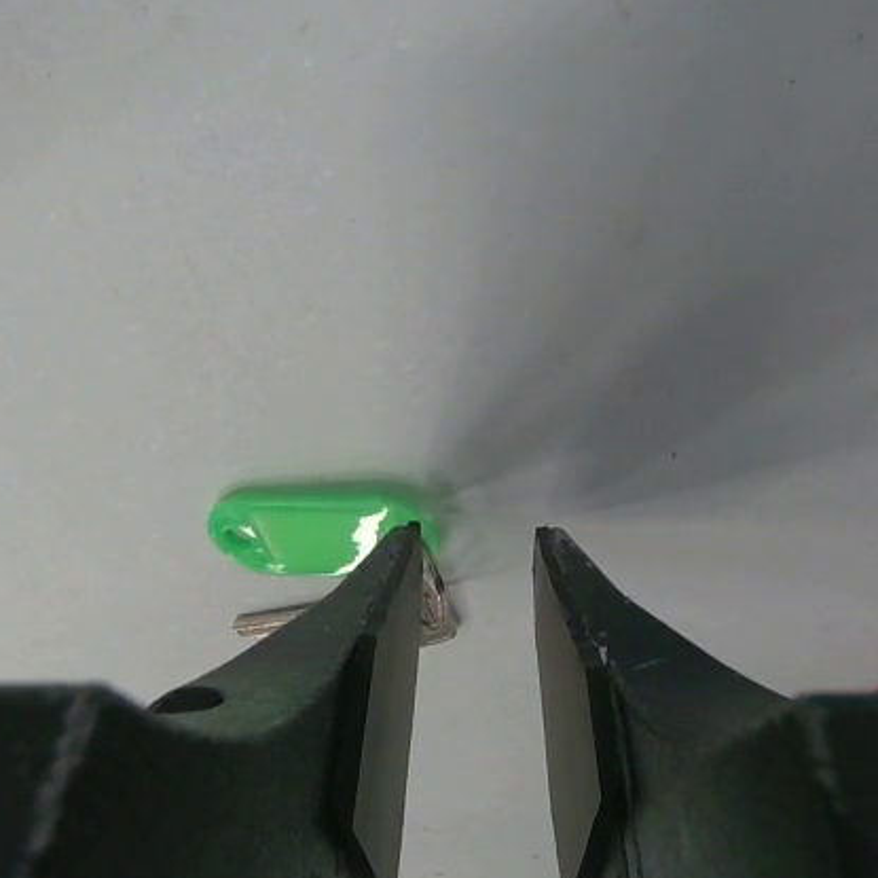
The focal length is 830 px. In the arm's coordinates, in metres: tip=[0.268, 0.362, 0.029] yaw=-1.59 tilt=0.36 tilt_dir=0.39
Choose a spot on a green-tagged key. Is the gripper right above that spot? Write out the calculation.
Green-tagged key: at (278, 529)
Going straight down, the gripper lands at: (486, 496)
Gap right in the picture: about -0.042 m
Gap up in the picture: about -0.011 m
Picture right, in the arm's axes = (cos(yaw), sin(yaw)) = (cos(-1.59), sin(-1.59)) = (-0.019, -1.000)
Picture up, in the arm's axes = (-sin(yaw), cos(yaw)) = (1.000, -0.019)
Move = gap right * picture right + gap up * picture up = -0.042 * (-0.019, -1.000) + (-0.011) * (1.000, -0.019) = (-0.010, 0.042) m
New position = tip + move = (0.268, 0.362) + (-0.010, 0.042) = (0.258, 0.404) m
Length of the move = sqrt((-0.010)^2 + 0.042^2) = 0.043 m
Lined up (within 0.02 m)? 0.043 >= 0.02, so no
